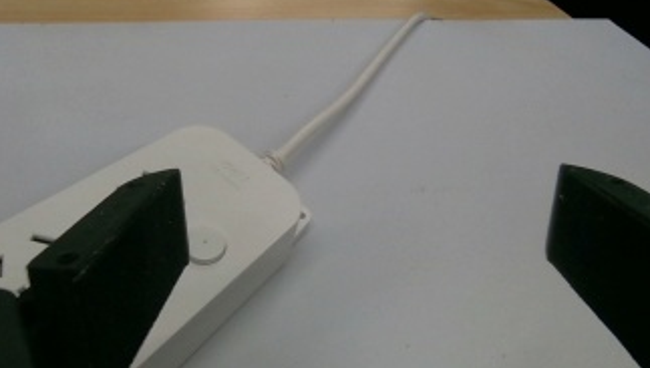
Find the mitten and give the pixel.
Not found.
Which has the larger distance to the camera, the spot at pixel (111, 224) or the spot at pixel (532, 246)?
spot at pixel (532, 246)
